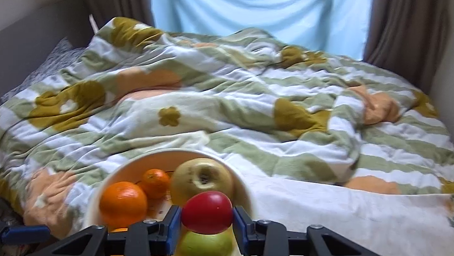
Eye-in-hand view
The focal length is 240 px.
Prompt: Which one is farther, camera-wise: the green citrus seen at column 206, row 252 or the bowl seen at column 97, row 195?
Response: bowl

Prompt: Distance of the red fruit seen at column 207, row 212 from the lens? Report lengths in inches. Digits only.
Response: 5.1

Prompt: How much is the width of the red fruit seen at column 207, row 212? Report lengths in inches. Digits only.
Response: 1.2

